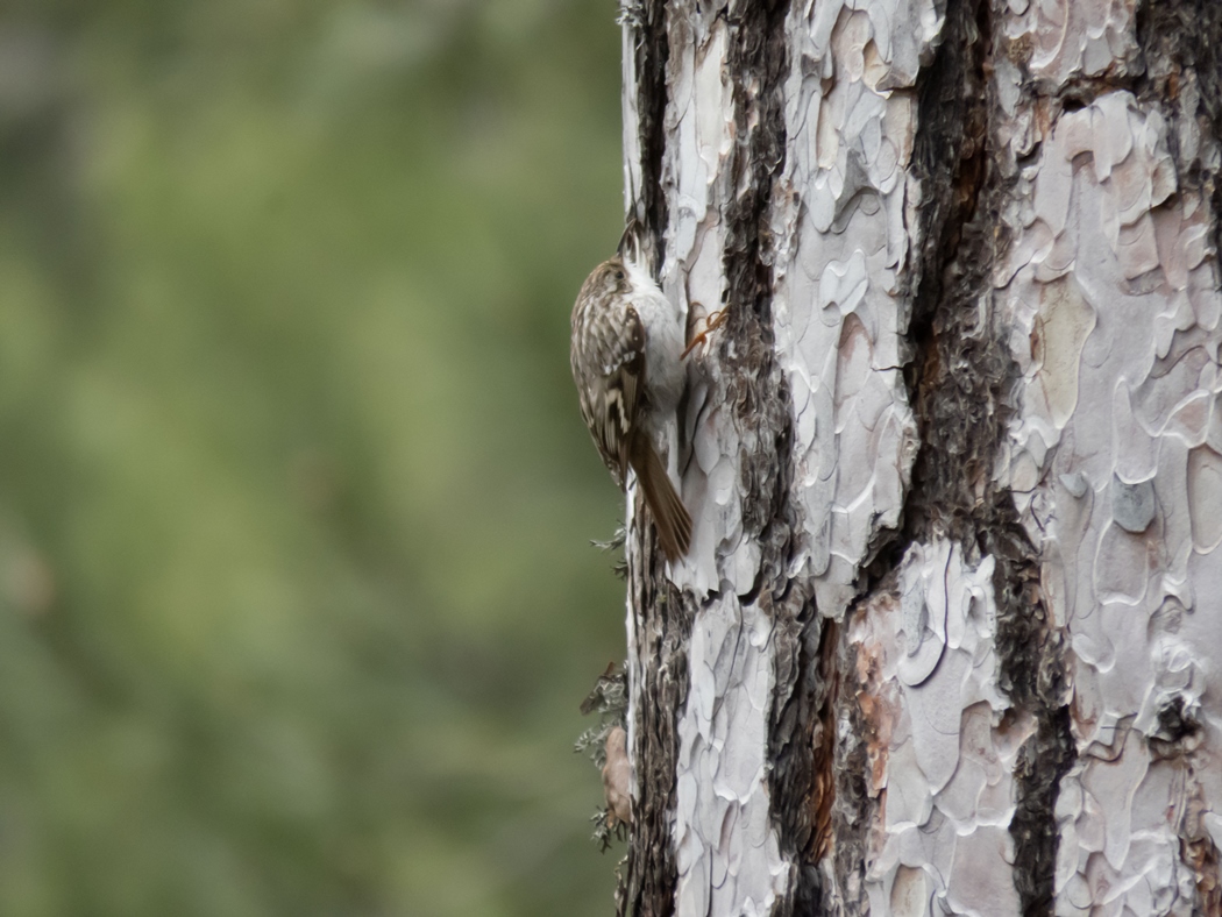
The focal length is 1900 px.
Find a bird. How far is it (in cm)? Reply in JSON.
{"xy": [633, 381], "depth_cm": 68.7}
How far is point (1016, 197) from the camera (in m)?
0.51
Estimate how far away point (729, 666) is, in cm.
58.2
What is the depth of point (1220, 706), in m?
0.49
